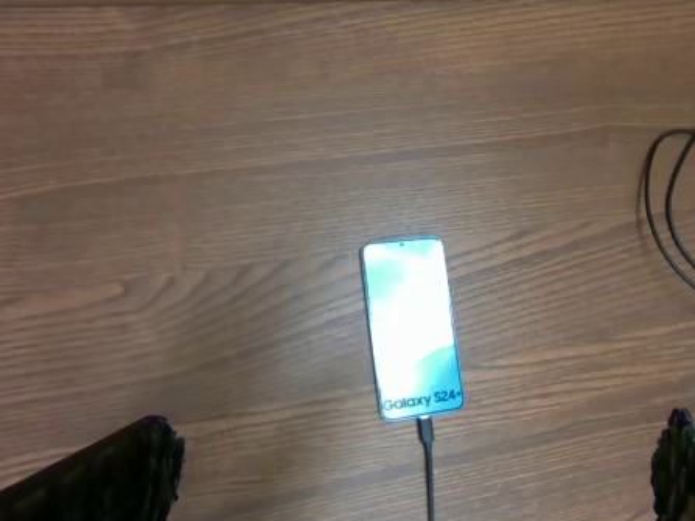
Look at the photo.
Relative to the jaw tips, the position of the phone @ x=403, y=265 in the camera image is higher.
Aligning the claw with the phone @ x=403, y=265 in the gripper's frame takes 0.02 m left and 0.13 m down.
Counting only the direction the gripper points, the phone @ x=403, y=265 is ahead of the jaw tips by 0.34 m.
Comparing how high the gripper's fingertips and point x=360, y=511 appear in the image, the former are higher.
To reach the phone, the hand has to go left.
